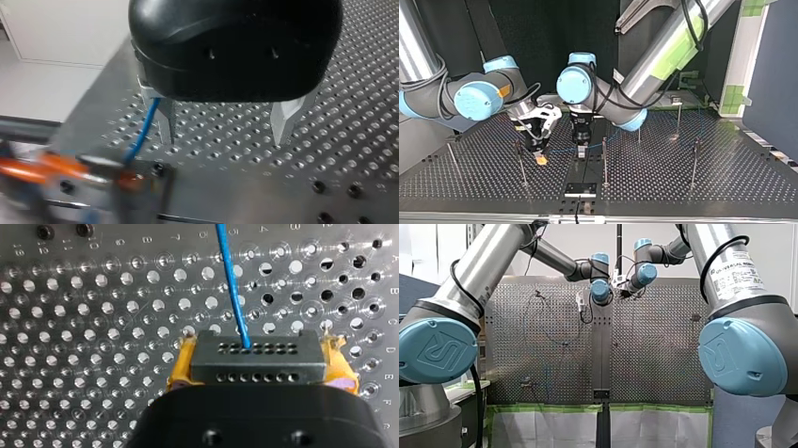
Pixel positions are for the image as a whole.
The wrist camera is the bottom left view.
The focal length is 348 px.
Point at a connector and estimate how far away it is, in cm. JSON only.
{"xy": [257, 369], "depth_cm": 11.1}
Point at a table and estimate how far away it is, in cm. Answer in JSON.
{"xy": [87, 311], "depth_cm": 26.7}
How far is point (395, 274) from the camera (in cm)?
22.4
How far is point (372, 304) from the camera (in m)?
0.233
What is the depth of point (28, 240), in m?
0.253
